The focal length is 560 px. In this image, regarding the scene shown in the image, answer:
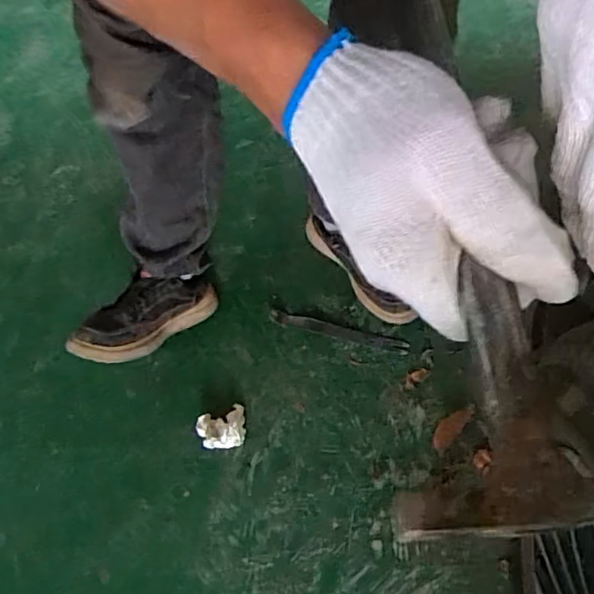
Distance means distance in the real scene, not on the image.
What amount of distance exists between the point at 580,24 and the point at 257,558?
779 millimetres

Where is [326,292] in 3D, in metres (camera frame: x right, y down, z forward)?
(0.051, -0.004, 0.945)

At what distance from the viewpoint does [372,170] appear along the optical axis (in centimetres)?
21.4

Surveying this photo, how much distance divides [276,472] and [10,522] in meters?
0.41

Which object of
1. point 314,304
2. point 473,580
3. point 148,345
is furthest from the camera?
point 314,304

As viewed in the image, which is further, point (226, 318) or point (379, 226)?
point (226, 318)

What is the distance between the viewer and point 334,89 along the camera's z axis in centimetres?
22.8

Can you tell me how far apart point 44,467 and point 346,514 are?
0.48 m

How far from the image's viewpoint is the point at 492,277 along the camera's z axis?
213 mm

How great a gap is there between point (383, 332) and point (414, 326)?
5.0 centimetres

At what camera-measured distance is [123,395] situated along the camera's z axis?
3.052 ft

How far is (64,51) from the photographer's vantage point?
1320 mm

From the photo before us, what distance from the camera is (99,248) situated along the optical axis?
3.684 ft

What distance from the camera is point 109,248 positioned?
44.42 inches

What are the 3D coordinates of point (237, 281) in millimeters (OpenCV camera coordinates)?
(-100, -23, 1007)

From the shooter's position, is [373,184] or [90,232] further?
[90,232]

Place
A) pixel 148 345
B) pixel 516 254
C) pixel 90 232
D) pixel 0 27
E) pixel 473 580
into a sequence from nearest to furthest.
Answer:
pixel 516 254
pixel 473 580
pixel 148 345
pixel 90 232
pixel 0 27

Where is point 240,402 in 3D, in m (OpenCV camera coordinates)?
(-0.088, 0.171, 0.898)

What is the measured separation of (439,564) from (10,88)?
49.62 inches

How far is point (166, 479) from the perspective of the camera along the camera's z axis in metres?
0.85

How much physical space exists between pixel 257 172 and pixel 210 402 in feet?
1.35

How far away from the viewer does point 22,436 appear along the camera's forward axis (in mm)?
930
